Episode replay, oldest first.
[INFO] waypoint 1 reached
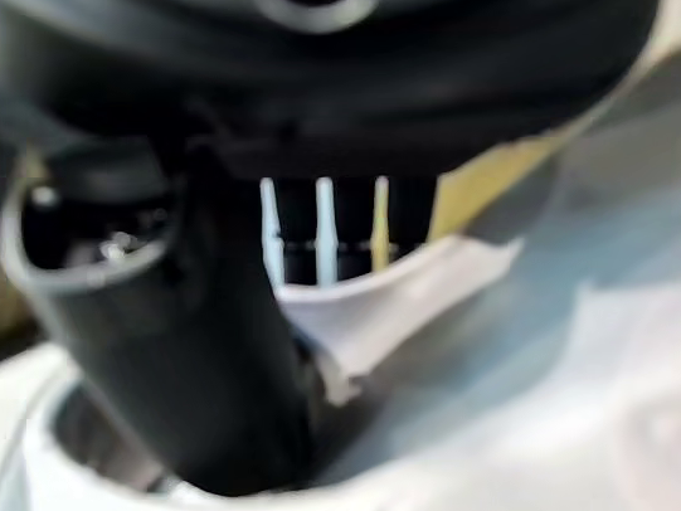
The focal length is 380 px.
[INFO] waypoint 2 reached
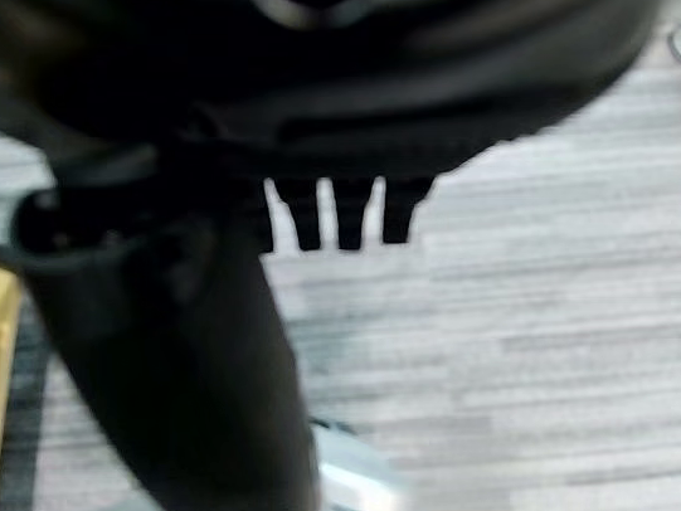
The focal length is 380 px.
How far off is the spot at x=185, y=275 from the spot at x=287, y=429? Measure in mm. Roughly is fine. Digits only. 36
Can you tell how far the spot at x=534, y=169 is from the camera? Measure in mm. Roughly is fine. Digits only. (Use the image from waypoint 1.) 149
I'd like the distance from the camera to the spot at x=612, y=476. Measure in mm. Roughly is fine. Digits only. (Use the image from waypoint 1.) 90
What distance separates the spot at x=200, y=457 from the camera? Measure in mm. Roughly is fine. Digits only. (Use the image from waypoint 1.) 76
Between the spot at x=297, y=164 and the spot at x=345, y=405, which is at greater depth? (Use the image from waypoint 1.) spot at x=345, y=405
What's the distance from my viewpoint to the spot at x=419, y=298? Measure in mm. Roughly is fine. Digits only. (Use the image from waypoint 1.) 125
